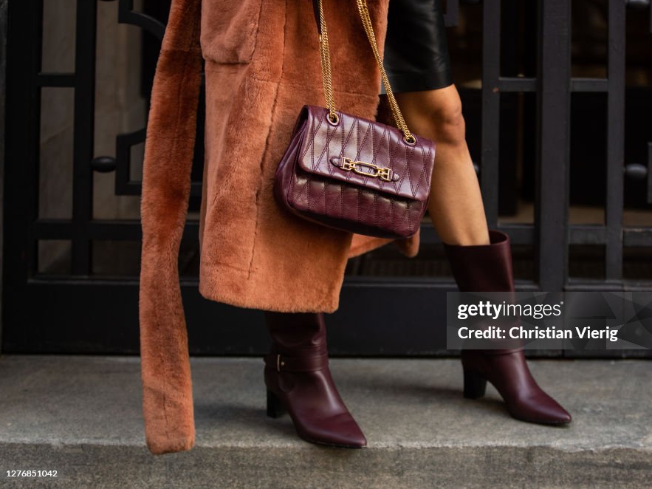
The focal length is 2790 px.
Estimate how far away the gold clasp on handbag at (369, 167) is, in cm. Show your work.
Endpoints: (339, 162), (393, 176)
Real span ≈ 9.6 cm
Apparent span = √((393 − 339)² + (176 − 162)²) = 56 px
Distance = focal length × real span ÷ apparent span = 2790 × 9.6 ÷ 56 = 478.3 cm
